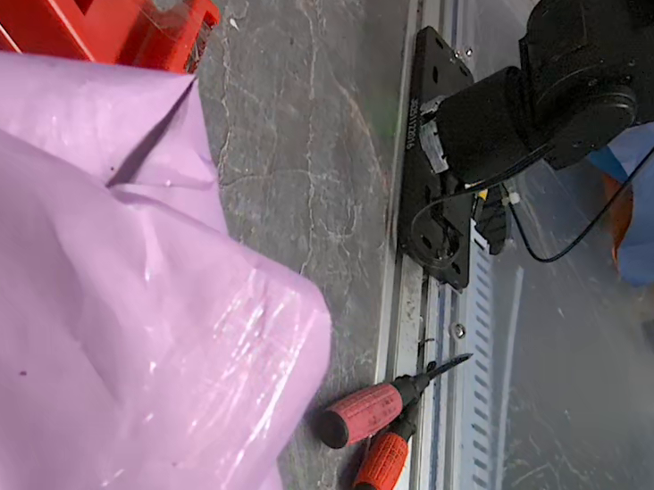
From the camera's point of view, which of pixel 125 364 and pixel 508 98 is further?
pixel 508 98

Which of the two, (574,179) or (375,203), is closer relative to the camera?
(375,203)

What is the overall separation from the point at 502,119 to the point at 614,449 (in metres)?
0.326

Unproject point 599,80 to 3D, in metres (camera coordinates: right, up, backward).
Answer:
(0.147, 0.086, -0.405)

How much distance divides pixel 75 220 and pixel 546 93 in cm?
37.8

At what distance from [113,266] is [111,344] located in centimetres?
1.1

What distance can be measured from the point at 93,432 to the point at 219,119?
10.42 inches

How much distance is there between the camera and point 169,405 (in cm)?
8.7

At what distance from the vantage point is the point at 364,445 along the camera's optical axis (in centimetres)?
34.6

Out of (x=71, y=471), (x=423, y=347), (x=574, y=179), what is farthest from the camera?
(x=574, y=179)

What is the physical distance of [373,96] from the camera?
0.459 meters

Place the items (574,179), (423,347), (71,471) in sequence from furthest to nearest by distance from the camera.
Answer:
(574,179) > (423,347) > (71,471)

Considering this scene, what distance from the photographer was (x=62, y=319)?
3.09 inches

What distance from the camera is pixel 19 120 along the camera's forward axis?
90 mm

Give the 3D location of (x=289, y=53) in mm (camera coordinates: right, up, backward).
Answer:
(-28, 113, -396)

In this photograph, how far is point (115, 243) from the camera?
0.273 feet

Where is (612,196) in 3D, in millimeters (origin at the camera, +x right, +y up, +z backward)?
(282, 43, -733)

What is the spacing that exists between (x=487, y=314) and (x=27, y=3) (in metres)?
0.392

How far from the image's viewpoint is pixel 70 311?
7.9 cm

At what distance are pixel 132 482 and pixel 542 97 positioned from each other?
0.383 m

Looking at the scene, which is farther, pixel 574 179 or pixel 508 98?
pixel 574 179

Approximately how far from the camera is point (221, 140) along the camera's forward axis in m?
0.325

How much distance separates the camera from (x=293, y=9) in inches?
16.22
